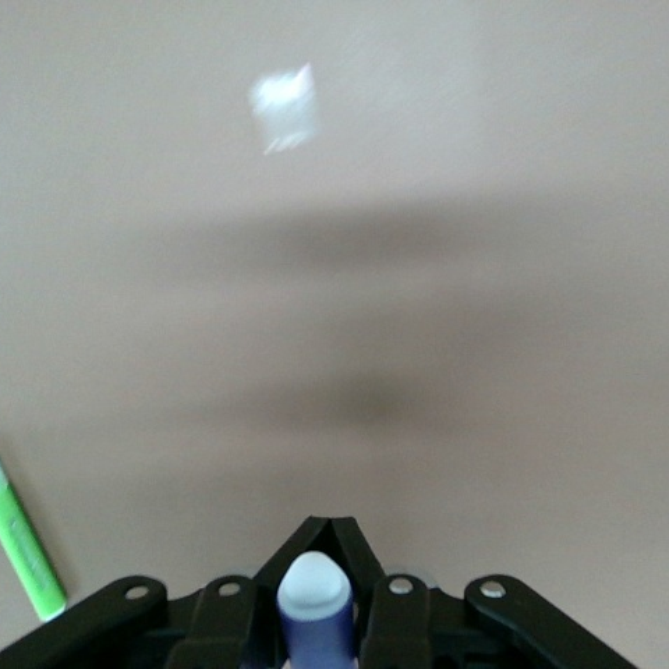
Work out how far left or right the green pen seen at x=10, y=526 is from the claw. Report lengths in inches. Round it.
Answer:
8 in to the left.
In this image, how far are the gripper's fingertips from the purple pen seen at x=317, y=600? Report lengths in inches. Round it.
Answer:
2 in.
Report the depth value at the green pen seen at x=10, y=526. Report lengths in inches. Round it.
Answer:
13 in.
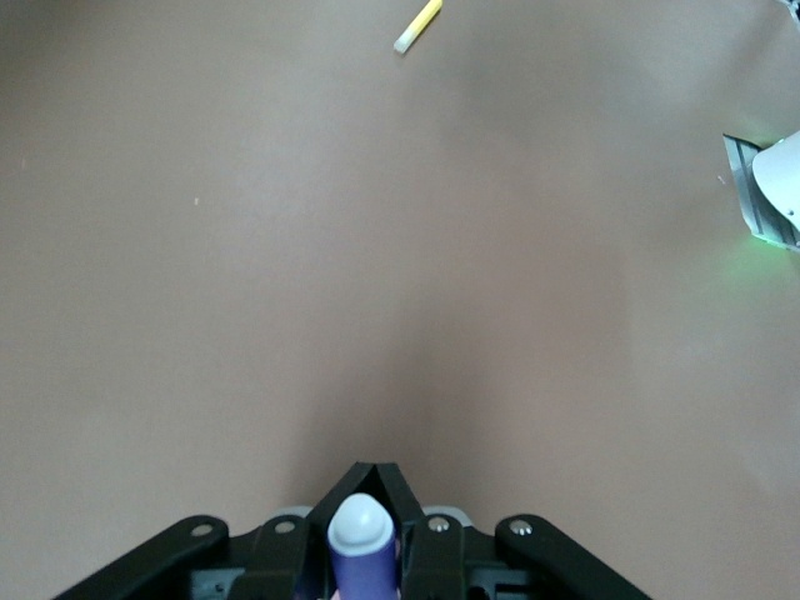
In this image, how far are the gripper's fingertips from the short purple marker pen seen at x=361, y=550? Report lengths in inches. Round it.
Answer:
2 in.
